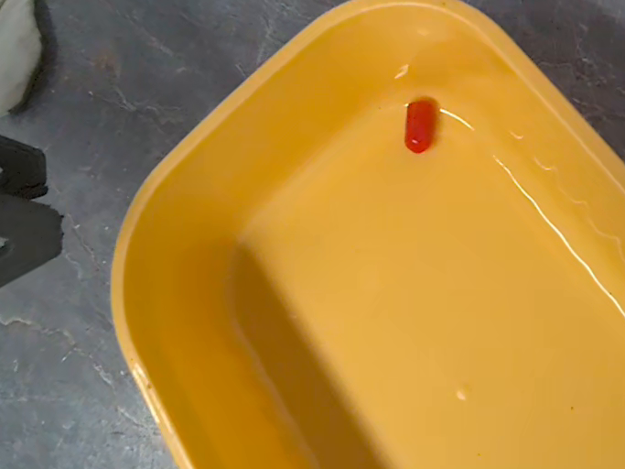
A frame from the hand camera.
In terms of distance to the camera, which is greater: pixel [284, 99] or pixel [199, 88]?

pixel [199, 88]

Quick one: depth of pixel [447, 447]? (in centimetres)

23.7 cm

How far is pixel [120, 461] from where the picture was taken? (in centimetres)

29.0 cm

From this vantage point, how far off is pixel [183, 412]? (in centimetres)

22.2 cm

